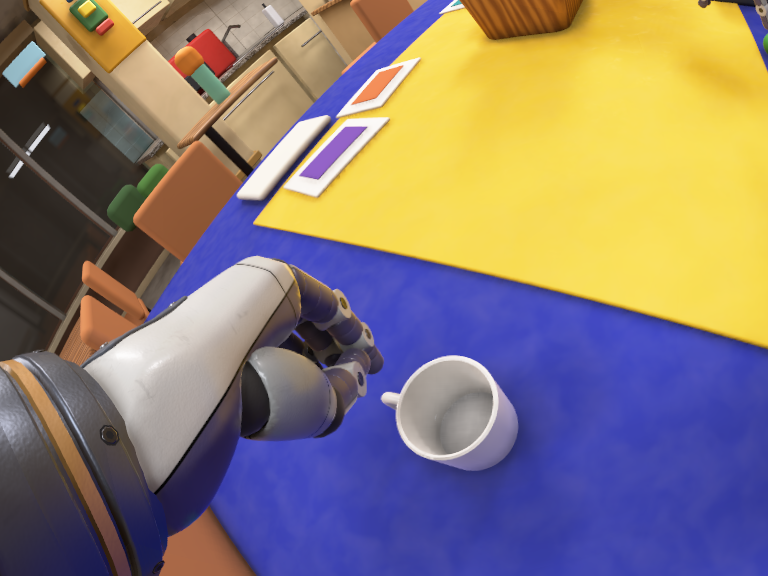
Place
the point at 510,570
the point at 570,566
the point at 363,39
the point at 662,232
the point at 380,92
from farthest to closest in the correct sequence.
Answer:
1. the point at 363,39
2. the point at 380,92
3. the point at 662,232
4. the point at 510,570
5. the point at 570,566

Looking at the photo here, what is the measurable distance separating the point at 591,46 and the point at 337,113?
738 millimetres

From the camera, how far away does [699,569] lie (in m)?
0.164

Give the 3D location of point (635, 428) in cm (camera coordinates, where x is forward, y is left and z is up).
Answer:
(26.8, -22.6, -12.6)

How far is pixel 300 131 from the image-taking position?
103.9cm

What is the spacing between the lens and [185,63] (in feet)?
5.144

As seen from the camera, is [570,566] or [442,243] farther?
[442,243]

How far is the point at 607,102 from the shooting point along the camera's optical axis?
48.7cm

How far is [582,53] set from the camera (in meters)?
0.595

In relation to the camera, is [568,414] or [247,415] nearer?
[247,415]

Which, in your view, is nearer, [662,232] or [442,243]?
[662,232]

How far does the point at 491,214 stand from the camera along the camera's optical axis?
0.492m

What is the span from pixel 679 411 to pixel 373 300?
0.407 m

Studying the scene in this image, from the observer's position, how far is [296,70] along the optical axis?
10.402 ft

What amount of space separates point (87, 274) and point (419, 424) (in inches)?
72.92

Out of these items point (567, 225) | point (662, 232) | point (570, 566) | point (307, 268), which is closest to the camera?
point (570, 566)

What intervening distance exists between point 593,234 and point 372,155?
19.86 inches

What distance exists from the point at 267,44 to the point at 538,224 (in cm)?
362.0

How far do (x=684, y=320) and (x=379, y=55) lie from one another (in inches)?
52.86

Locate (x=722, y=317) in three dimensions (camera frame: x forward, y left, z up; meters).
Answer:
(0.258, -0.328, -0.029)

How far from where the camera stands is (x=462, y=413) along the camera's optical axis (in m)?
0.365

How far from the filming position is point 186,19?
3.001 metres

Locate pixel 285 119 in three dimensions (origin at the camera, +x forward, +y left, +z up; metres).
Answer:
(3.247, 0.939, 1.606)
